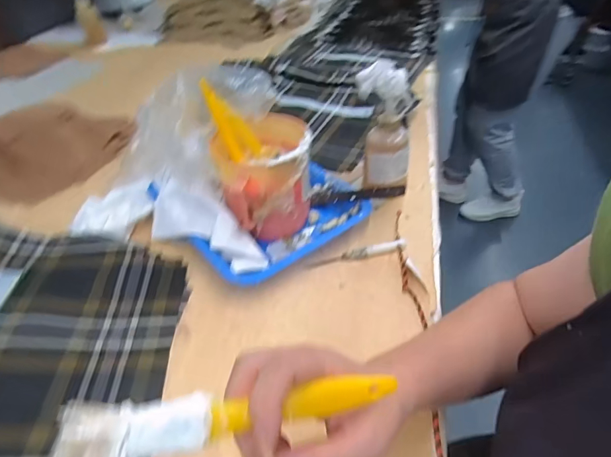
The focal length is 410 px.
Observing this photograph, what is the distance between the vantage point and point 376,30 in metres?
1.161

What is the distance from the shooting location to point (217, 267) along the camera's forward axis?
0.473 metres

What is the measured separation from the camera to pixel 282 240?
53.8 cm

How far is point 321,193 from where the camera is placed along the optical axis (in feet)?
1.911

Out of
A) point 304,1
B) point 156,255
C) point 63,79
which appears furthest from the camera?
point 304,1

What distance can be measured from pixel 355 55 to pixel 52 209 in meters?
0.775

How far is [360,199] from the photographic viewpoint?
545mm

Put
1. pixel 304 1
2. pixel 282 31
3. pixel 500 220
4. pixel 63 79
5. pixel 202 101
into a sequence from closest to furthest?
pixel 202 101 < pixel 63 79 < pixel 282 31 < pixel 304 1 < pixel 500 220

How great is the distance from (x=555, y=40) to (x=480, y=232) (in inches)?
31.38

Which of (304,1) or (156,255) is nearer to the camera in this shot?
(156,255)

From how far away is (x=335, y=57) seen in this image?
1057 mm

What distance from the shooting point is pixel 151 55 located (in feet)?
3.766

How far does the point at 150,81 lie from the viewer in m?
1.200

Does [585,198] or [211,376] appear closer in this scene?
[211,376]

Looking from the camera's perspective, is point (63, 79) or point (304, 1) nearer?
point (63, 79)

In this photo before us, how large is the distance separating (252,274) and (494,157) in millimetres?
1349

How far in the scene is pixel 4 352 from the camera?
0.392 meters

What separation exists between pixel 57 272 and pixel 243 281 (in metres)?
0.226

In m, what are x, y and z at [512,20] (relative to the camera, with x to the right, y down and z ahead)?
(0.598, -0.602, 1.173)

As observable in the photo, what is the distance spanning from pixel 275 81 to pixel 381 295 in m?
0.617

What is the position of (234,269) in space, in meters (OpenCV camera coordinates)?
(-0.083, 0.048, 0.476)

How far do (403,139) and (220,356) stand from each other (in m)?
0.353

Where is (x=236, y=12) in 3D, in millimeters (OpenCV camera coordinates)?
(-206, -647, 1214)
